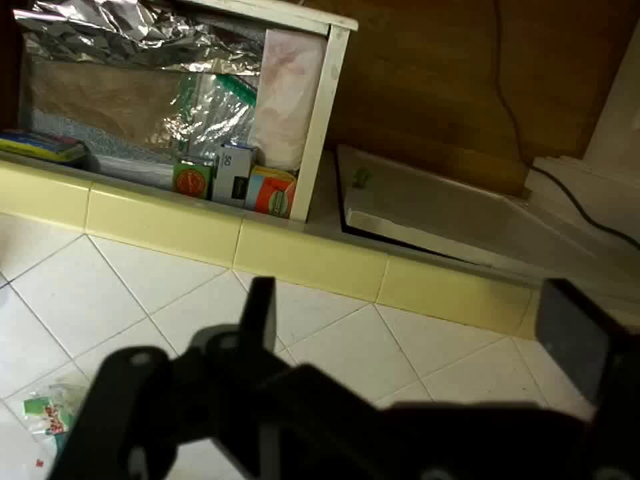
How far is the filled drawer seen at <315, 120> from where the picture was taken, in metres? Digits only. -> 0.581
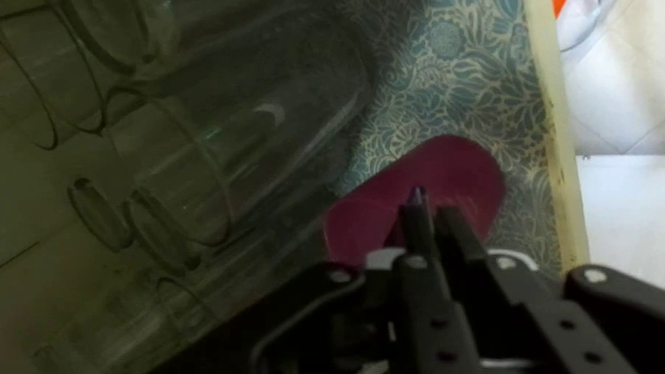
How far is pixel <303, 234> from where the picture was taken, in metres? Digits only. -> 0.463
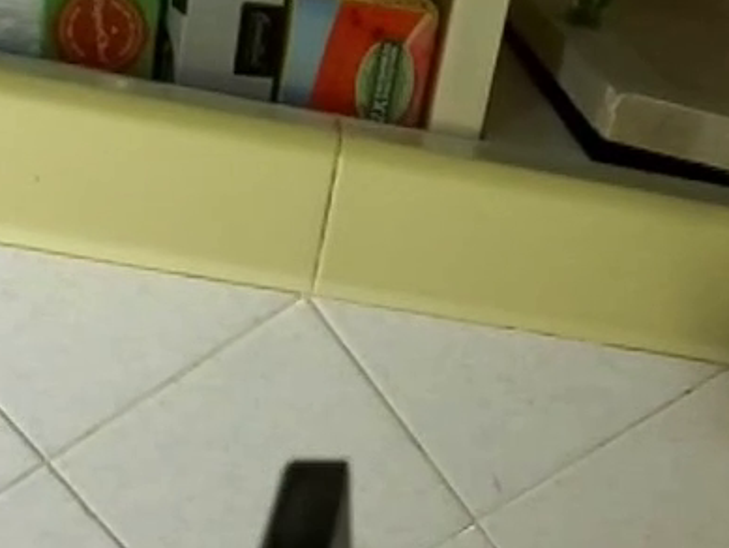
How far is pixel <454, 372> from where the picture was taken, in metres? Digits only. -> 0.473
